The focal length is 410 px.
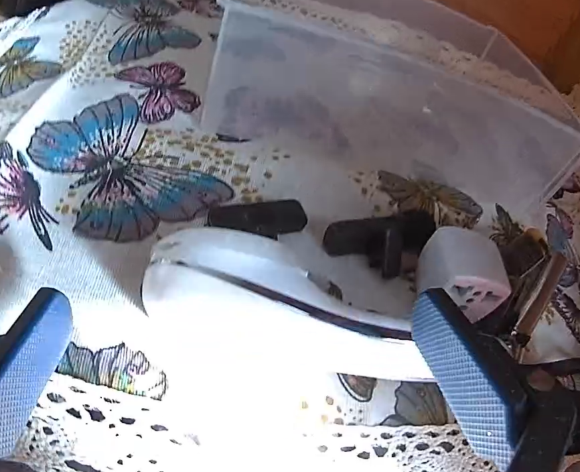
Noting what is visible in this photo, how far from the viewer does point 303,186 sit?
20.2cm

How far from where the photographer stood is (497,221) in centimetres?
24.8

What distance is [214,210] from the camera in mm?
172

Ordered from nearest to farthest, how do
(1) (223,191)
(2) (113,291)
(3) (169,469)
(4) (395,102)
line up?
1. (3) (169,469)
2. (2) (113,291)
3. (1) (223,191)
4. (4) (395,102)

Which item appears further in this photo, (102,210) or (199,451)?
(102,210)

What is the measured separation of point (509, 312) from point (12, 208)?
23.5cm

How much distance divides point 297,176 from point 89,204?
0.101 meters

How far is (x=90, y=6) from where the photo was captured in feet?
0.758

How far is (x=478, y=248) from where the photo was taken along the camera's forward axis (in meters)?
0.166

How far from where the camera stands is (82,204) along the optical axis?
15.1 cm

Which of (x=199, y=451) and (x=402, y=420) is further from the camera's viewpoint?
(x=402, y=420)

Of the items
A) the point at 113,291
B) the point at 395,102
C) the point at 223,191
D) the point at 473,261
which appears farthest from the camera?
the point at 395,102

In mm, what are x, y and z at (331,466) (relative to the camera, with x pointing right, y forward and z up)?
(16, 124, -79)

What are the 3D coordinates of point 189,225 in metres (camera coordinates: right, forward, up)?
(-0.041, 0.167, 0.004)

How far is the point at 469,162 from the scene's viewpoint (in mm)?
240

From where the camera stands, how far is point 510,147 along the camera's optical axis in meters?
0.226

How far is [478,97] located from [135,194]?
176 millimetres

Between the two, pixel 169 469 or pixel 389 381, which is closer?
pixel 169 469

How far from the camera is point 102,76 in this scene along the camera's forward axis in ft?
0.673

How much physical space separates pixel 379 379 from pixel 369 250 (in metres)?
0.061

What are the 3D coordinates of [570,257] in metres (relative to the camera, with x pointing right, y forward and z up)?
(0.212, 0.257, -0.025)

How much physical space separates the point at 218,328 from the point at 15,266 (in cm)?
7.5

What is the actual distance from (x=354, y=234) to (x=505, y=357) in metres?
0.107
